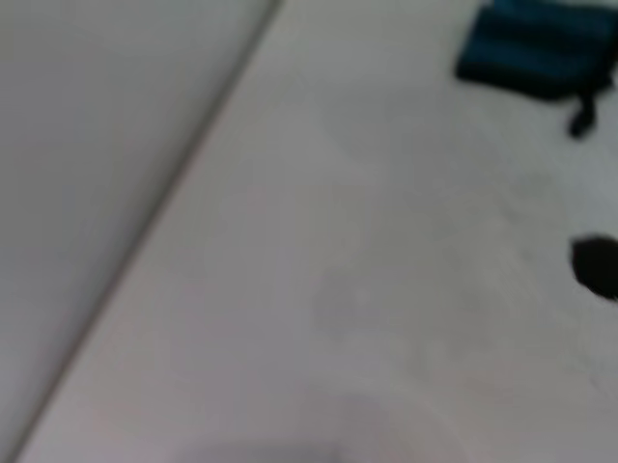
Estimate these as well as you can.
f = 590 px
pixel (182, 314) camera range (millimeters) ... 400
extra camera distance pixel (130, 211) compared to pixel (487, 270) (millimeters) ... 74
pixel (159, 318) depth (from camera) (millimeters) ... 404
